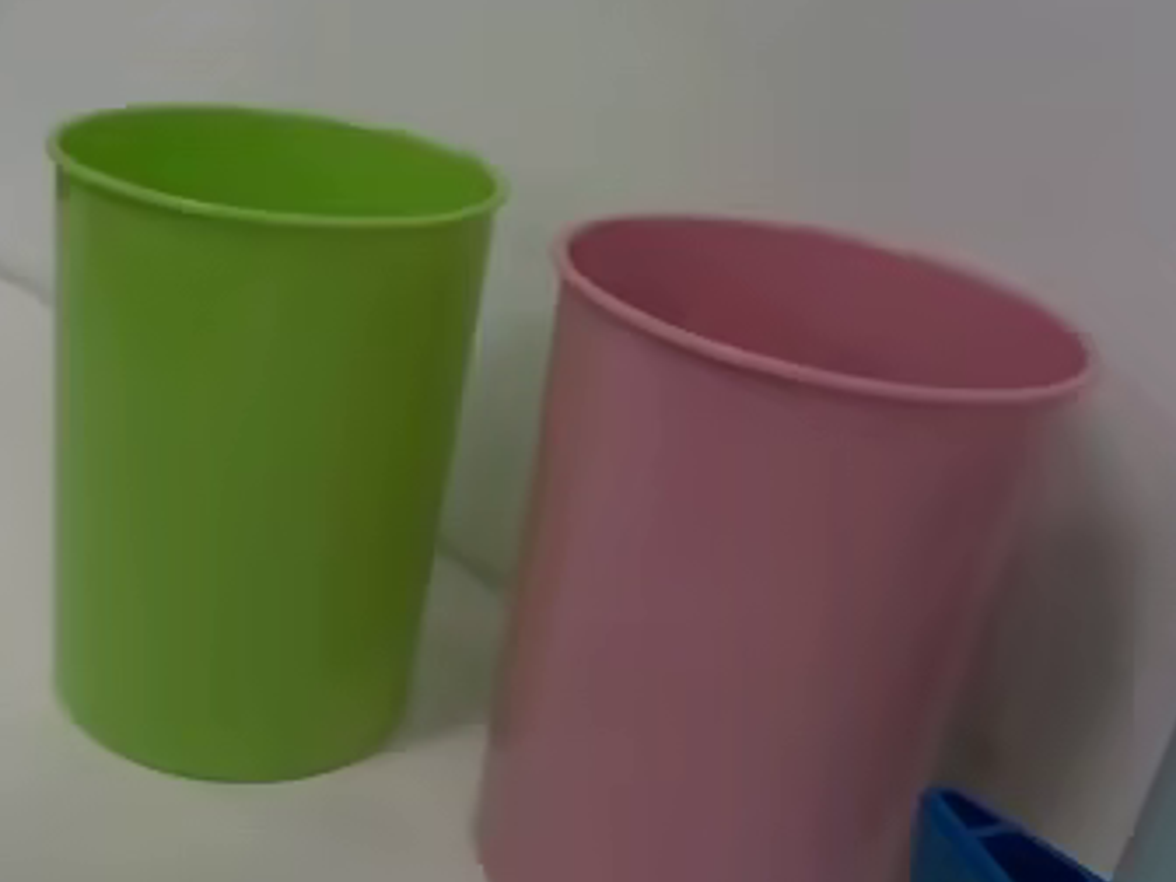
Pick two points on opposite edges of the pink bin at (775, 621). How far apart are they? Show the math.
Real size: about 14.4 cm
Edges: (514, 581), (978, 651)
Size in pixels = sqrt((978 - 514)^2 + (651 - 581)^2) = 469 px
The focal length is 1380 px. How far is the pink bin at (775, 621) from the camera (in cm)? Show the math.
Depth = focal length * real size / size in pixels = 1380 * 14.4 / 469 = 42.4 cm
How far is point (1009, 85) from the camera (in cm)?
45.5
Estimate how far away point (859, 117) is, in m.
0.495
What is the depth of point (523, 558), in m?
0.456
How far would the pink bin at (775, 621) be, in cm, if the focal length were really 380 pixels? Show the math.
Depth = focal length * real size / size in pixels = 380 * 14.4 / 469 = 11.7 cm
